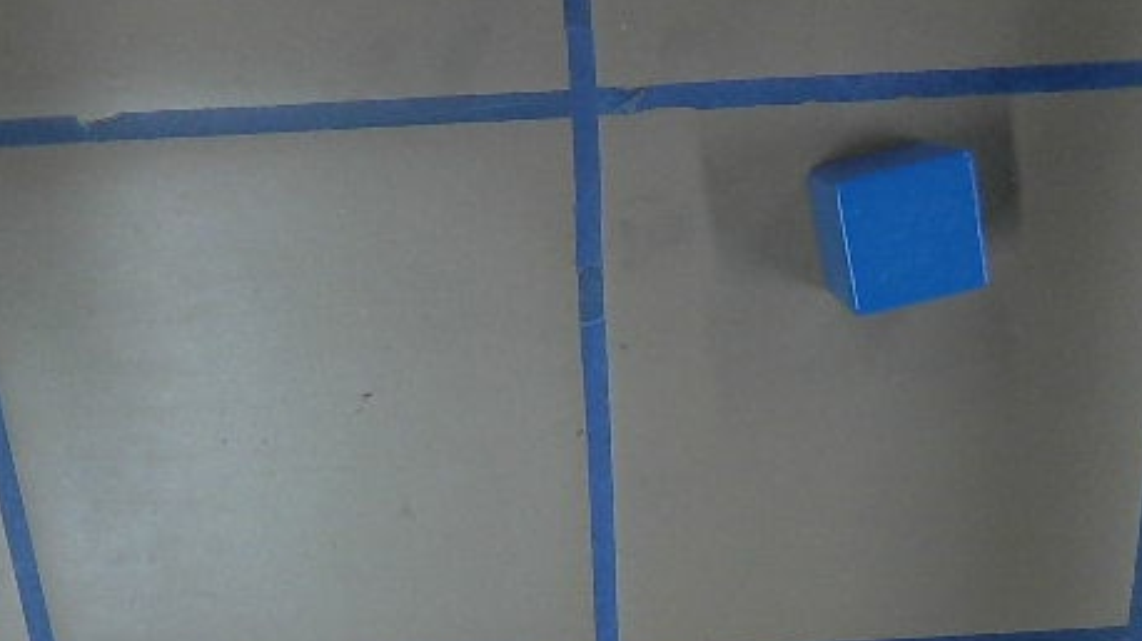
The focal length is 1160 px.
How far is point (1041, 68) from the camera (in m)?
0.44
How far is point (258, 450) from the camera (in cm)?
47.8
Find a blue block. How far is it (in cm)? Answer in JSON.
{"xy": [898, 213], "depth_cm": 40.5}
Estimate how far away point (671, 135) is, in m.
0.44
